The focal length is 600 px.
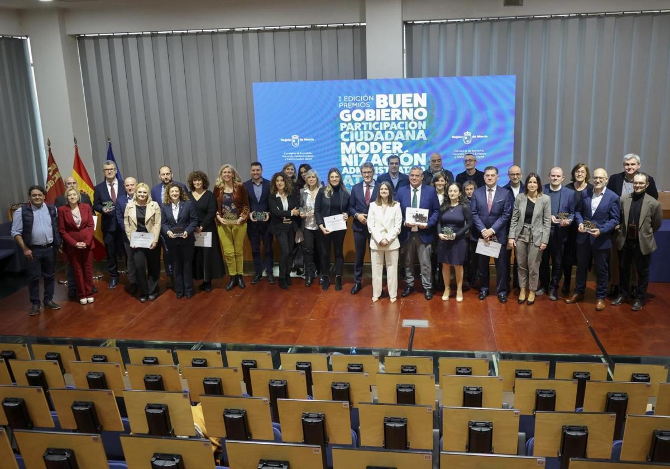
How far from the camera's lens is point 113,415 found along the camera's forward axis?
13.1 feet

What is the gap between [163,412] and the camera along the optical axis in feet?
12.7

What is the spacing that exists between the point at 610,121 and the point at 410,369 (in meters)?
6.57

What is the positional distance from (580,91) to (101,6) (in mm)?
7800

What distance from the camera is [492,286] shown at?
7711mm

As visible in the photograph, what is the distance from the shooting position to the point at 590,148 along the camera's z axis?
9406 mm

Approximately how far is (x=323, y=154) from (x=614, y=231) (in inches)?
176

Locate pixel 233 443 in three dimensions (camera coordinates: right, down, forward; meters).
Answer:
(-0.55, 1.13, 3.20)

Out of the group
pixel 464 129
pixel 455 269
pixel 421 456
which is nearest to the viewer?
pixel 421 456

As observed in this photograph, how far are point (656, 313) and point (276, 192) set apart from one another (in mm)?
4633

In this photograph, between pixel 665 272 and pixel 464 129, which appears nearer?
pixel 665 272

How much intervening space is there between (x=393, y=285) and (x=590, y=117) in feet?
15.0

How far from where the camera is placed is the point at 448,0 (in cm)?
904

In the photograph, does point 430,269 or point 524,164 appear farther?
point 524,164

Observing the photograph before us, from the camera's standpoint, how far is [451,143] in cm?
905

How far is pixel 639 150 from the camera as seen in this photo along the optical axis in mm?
9258

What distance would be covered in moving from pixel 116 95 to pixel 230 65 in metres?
2.16

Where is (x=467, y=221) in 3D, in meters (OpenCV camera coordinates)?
(1.52, -0.14, 6.86)

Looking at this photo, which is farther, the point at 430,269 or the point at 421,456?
the point at 430,269

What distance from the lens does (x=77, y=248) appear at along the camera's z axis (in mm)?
7410

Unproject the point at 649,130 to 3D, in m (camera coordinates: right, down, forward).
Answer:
(4.83, -1.60, 9.16)

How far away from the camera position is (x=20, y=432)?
11.0ft

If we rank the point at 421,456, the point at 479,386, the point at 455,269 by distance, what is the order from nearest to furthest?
1. the point at 421,456
2. the point at 479,386
3. the point at 455,269
